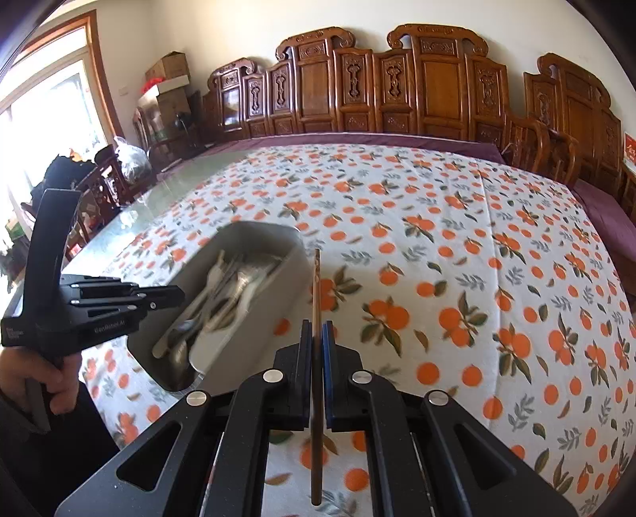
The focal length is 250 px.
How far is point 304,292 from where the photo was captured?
26.8 cm

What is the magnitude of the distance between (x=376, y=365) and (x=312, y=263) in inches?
5.89

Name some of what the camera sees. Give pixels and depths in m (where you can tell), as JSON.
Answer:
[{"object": "single thin chopstick", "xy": [317, 286]}, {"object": "tray", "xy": [278, 235], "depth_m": 0.284}]

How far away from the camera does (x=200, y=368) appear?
184mm

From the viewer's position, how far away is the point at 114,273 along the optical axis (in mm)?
382

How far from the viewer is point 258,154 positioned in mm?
716

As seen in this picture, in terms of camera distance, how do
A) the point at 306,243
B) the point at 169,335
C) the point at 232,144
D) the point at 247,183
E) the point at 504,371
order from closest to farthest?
the point at 504,371, the point at 169,335, the point at 306,243, the point at 247,183, the point at 232,144

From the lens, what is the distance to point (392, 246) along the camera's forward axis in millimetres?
298

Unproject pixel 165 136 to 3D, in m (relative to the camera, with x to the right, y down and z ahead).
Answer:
(-1.188, -1.039, 1.449)

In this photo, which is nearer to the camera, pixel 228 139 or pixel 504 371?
pixel 504 371

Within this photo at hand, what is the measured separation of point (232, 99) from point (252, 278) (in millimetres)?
1788

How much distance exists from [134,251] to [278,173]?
38.0 cm

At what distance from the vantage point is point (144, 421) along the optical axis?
0.557 ft

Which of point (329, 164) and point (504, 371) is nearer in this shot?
point (504, 371)

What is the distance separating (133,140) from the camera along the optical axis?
1447 millimetres

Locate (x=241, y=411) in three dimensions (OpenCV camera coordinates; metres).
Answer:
(-0.022, 0.042, 0.061)

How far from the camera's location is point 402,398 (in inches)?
2.67

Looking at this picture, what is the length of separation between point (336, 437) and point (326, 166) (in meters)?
0.520
